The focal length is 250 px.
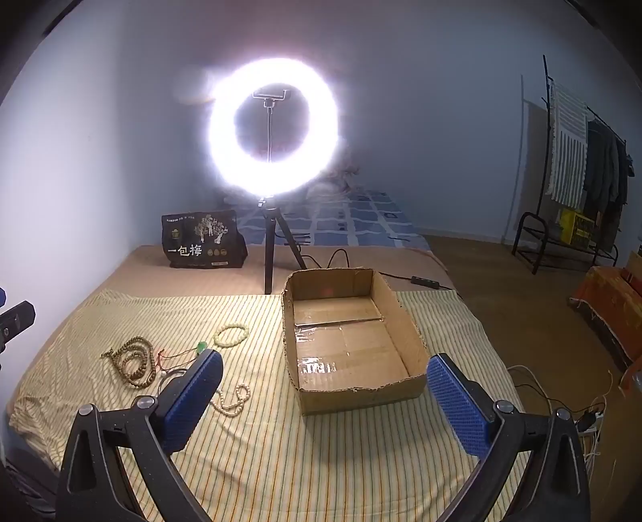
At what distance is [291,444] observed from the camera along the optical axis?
0.24m

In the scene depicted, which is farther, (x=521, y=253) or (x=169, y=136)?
(x=521, y=253)

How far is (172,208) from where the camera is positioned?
88.2 centimetres

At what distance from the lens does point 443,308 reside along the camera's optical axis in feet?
1.49

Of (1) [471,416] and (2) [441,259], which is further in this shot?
(2) [441,259]

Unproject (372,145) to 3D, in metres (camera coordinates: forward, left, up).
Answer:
(1.520, -0.342, 0.927)

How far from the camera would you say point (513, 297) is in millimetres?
1061

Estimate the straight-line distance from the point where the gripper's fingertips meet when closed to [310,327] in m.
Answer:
0.29

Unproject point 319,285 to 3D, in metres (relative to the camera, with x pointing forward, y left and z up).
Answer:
(0.474, 0.007, -0.012)

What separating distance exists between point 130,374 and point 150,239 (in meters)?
0.67

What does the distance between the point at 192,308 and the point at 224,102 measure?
427 mm

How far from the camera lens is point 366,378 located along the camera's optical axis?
0.32m

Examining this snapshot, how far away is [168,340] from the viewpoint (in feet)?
1.22

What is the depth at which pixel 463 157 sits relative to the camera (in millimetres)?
1478

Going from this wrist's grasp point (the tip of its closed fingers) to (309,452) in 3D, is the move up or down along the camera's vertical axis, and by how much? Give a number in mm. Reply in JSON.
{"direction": "down", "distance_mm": 161}

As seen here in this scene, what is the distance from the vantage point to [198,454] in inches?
8.26

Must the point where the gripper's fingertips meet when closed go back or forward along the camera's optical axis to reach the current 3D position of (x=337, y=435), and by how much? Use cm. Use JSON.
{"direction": "forward", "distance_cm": 12.2}

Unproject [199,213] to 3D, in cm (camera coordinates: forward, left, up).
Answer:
(55.3, 31.4, 16.6)

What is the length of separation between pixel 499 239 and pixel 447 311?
1.88 meters

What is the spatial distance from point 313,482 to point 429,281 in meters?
0.48

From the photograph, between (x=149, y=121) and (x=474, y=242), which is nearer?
(x=149, y=121)

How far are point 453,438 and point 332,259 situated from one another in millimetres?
511

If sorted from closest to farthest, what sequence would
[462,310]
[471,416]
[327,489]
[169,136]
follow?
[471,416] < [327,489] < [462,310] < [169,136]

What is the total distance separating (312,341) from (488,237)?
6.689ft

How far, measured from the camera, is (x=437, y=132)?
55.68 inches

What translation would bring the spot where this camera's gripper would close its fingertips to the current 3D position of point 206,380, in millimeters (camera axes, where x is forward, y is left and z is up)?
(-43, 49, -5)

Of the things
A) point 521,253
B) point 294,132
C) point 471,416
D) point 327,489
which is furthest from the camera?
point 521,253
